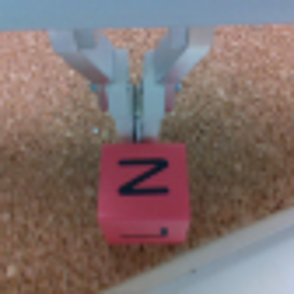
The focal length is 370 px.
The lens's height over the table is 17 centimeters.
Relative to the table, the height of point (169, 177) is 4 centimeters.
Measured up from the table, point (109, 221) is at 4 centimeters.
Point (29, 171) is 0 centimeters above the table.
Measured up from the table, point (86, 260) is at 0 centimeters.
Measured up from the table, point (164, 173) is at 4 centimeters.
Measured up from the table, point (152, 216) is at 4 centimeters.
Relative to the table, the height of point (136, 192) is 4 centimeters.
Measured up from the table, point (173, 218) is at 4 centimeters.
